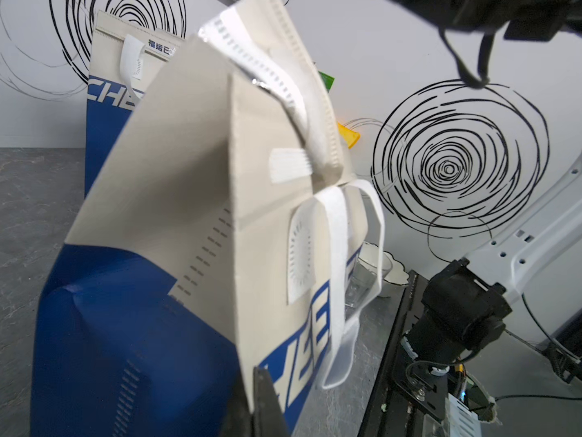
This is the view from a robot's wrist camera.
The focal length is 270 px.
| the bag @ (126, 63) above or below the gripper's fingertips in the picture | Above |
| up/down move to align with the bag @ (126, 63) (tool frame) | 10 cm up |
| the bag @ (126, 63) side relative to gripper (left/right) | Left |
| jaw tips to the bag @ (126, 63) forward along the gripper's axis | 38 cm |
